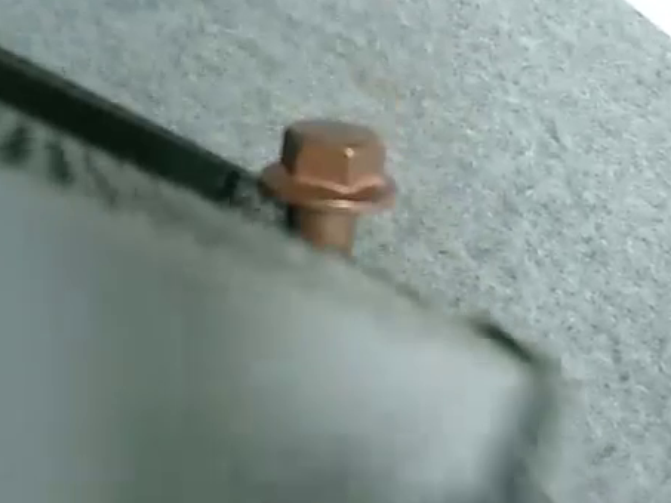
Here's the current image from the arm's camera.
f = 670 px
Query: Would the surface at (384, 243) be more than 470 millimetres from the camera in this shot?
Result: no
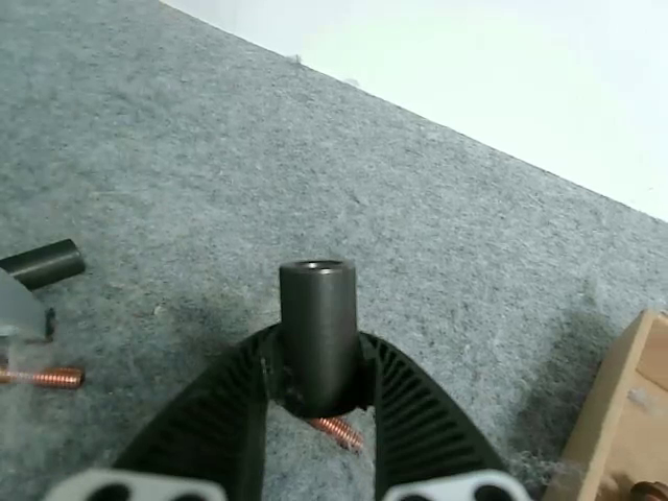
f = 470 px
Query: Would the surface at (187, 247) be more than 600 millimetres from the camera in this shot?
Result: no
